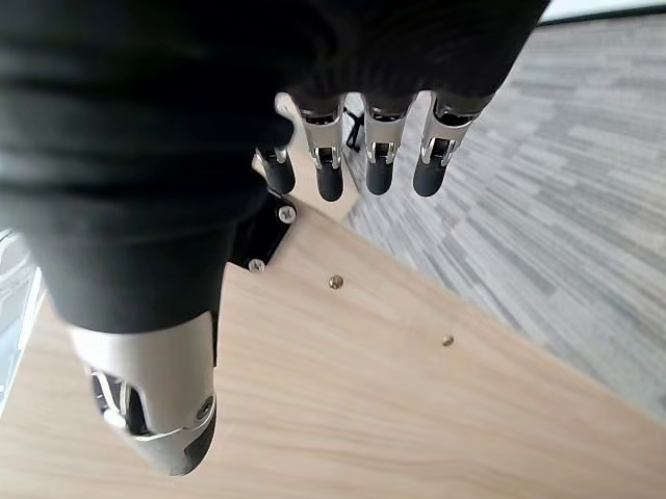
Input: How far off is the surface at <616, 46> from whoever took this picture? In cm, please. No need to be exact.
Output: Estimated at 95 centimetres.
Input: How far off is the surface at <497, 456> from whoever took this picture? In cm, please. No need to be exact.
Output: Estimated at 30 centimetres.
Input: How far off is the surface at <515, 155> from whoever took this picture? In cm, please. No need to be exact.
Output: Estimated at 109 centimetres.
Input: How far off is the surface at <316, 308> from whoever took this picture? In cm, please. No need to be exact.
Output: Estimated at 19 centimetres.
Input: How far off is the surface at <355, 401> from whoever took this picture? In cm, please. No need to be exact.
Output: Estimated at 23 centimetres.
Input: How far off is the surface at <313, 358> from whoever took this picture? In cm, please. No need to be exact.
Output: Estimated at 21 centimetres.
